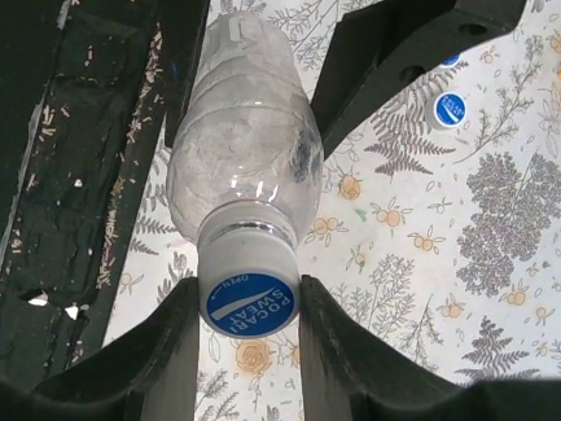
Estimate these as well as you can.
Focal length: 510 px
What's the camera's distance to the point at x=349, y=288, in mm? About 411 millimeters.
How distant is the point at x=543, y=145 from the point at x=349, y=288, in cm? About 20.7 centimeters.
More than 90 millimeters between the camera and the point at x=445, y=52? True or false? True.
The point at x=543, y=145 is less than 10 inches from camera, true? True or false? False.
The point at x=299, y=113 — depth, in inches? About 7.4 inches.
